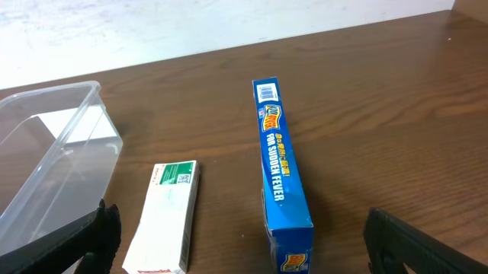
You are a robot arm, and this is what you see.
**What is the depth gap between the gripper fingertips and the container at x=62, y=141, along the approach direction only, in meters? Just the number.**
0.145

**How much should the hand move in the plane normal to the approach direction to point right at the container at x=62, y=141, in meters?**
0.178 to the left; 0.034 down

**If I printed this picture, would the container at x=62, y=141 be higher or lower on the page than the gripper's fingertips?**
higher

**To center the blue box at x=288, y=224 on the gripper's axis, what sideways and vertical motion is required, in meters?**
0.027 to the right; 0.033 down

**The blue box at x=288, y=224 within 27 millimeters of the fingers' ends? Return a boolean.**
false

